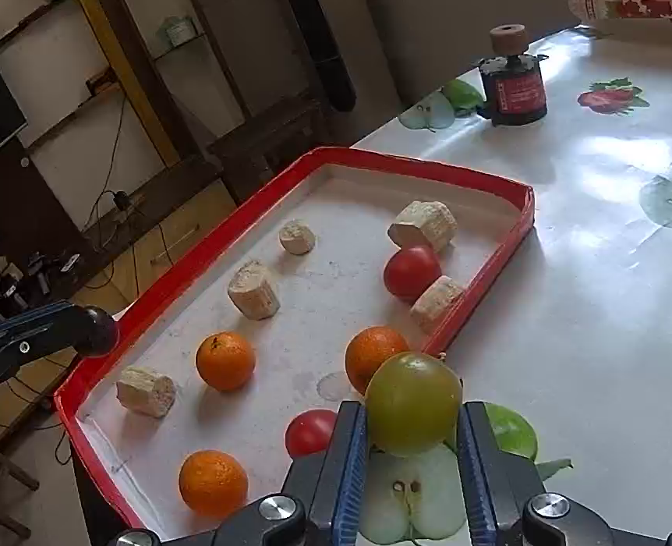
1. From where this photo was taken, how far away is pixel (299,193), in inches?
Depth: 16.3 in.
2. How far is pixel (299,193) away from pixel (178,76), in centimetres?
My estimate is 180.2 cm.
